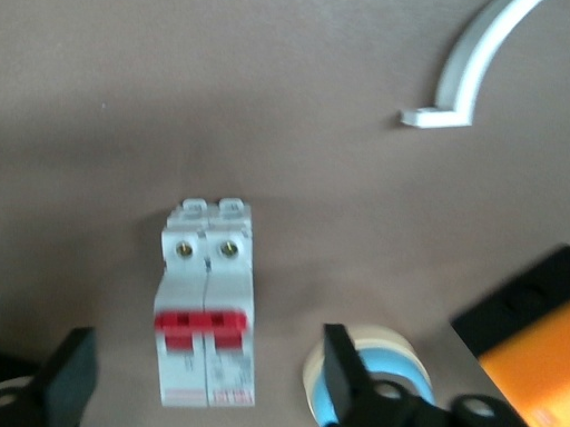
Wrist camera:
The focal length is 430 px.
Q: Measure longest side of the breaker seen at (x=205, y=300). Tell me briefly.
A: That's around 8.7 centimetres.
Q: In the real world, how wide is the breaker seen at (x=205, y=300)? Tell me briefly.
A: The breaker seen at (x=205, y=300): about 3.5 centimetres.
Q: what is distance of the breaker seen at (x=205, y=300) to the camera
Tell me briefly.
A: The depth is 15.3 centimetres.
